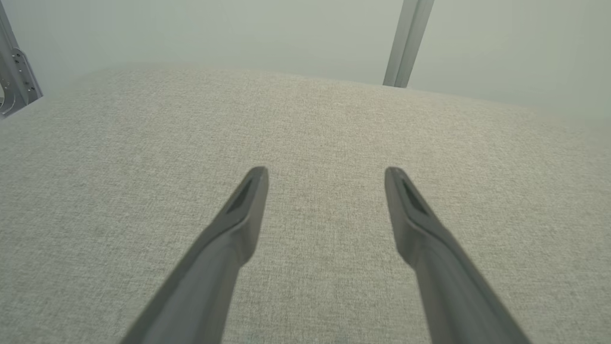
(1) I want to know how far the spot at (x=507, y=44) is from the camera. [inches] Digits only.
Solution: 26.8
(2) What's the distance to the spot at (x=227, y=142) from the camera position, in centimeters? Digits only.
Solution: 27.7
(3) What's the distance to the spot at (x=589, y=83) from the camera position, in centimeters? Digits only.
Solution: 71.9
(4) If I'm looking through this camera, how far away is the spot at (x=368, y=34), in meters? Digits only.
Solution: 0.685
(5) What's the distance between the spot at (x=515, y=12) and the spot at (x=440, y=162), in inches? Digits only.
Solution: 24.6
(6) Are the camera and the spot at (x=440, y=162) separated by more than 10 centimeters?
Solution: yes
